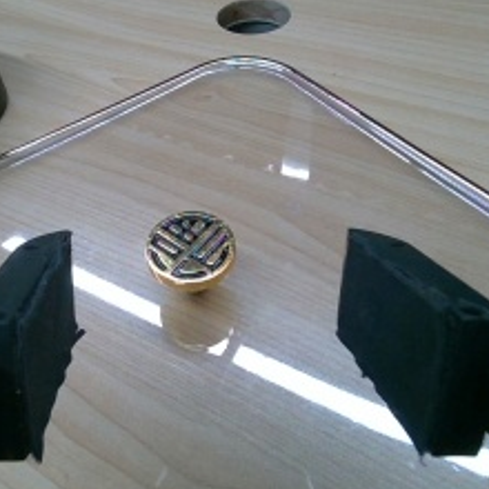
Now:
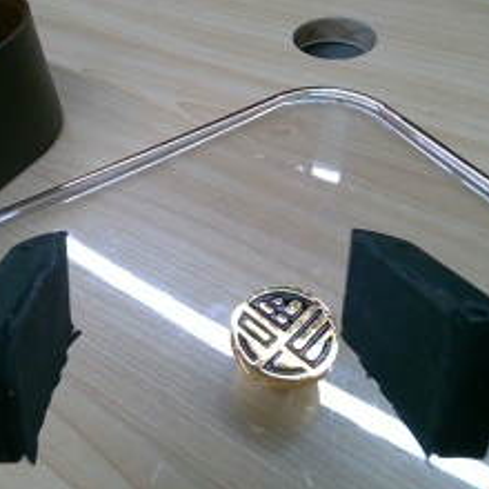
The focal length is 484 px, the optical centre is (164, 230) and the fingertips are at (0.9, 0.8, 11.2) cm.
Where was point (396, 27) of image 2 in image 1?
[307, 4]
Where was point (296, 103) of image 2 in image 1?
[217, 71]
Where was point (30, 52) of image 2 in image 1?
out of view
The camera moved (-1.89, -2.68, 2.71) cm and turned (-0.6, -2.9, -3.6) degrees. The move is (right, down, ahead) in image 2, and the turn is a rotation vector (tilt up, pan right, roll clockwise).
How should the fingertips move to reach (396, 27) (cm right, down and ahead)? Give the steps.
Match in image 1: (307, 4)
Lens distortion: small
Corrected for the turn = (307, 4) rotated by (0.6, 2.9, 3.6) degrees = (349, 4)
Parallax in x = 349 - 396 = -47 px
Pixels from centre = 349 - 164 = 185 px
Depth = (focal length * move right - pixels from centre * move ahead) / parallax = (484 * (-1.89) - 185 * 2.71) / (-47) = (-914.76 - 501.35) / (-47) = -1416.11 / (-47) = 30.1 cm
Right of the camera: about 14.6 cm
Down from the camera: about -12.8 cm
From the fingertips = (right, down, depth) - fingertips = (14.6, -12.8, 30.1) - (0.9, 0.8, 11.2) = (13.7, -13.6, 18.9) cm
Between the fingers? no
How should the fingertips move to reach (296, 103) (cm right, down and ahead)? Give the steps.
Match in image 1: (217, 71)
Lens distortion: small
Corrected for the turn = (217, 71) rotated by (0.6, 2.9, 3.6) degrees = (252, 69)
Parallax in x = 252 - 296 = -44 px
Pixels from centre = 252 - 164 = 88 px
Depth = (focal length * move right - pixels from centre * move ahead) / parallax = (484 * (-1.89) - 88 * 2.71) / (-44) = (-914.76 - 238.48) / (-44) = -1153.24 / (-44) = 26.2 cm
Right of the camera = (x - centre x) * depth / focal length = (296 - 164) * 26.2 / 484 = 7.1 cm
Down from the camera = (y - centre y) * depth / focal length = (103 - 230) * 26.2 / 484 = -6.9 cm
From the fingertips = (right, down, depth) - fingertips = (7.1, -6.9, 26.2) - (0.9, 0.8, 11.2) = (6.2, -7.7, 15.0) cm
Between the fingers? no
